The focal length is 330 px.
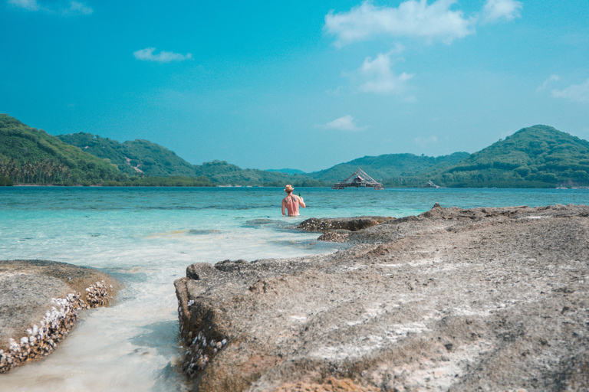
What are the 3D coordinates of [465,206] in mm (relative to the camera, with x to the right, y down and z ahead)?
(15014, 911, 29062)

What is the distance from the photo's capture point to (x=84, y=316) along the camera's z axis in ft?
13.6

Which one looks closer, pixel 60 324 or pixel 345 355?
pixel 345 355

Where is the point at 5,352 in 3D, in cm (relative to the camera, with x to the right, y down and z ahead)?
(-254, 138, 290)

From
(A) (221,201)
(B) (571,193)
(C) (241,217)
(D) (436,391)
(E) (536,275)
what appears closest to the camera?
(D) (436,391)

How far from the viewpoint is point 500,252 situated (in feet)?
15.1

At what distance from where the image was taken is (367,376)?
2047mm

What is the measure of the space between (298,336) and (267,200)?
40234mm

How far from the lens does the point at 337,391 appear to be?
193cm

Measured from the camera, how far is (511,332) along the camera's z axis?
2346 millimetres

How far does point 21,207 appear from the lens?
24.5m

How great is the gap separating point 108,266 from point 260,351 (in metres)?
6.20

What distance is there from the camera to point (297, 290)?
340cm

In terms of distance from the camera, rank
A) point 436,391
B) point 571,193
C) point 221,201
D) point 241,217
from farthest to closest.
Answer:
point 571,193 > point 221,201 > point 241,217 > point 436,391

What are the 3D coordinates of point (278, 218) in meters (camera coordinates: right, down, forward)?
(-0.87, 1.20, 17.45)

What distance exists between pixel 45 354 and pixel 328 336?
9.16ft

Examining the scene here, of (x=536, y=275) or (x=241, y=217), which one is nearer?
(x=536, y=275)

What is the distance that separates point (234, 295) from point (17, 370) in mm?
1949

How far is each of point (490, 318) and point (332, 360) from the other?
1.34m

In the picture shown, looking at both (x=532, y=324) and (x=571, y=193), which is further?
(x=571, y=193)

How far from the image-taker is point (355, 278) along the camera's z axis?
380 cm

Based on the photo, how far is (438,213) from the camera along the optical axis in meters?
10.9

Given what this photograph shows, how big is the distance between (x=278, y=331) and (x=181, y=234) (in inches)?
402
